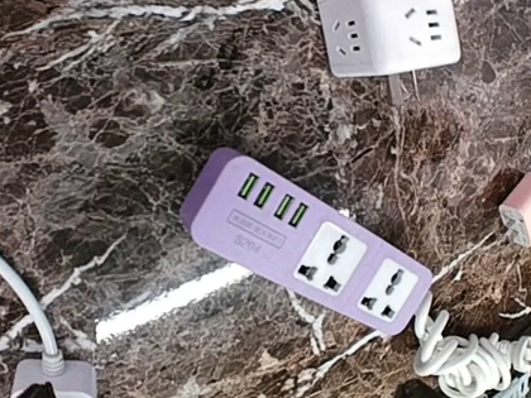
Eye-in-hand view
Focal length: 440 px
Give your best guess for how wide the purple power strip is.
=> 4.7 centimetres
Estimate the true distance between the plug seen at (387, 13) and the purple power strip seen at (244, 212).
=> 11.6 centimetres
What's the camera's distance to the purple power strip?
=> 20.8 centimetres
